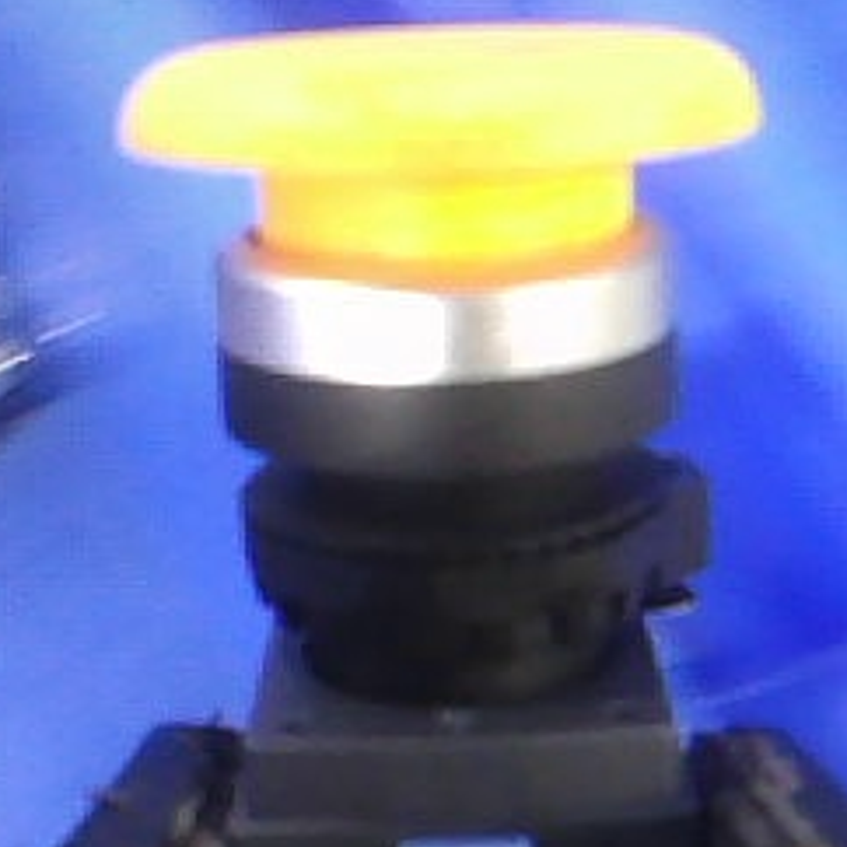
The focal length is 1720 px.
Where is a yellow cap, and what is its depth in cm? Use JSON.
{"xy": [428, 155], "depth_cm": 9.8}
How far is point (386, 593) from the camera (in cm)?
10.7
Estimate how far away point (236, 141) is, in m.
0.10
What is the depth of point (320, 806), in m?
0.10
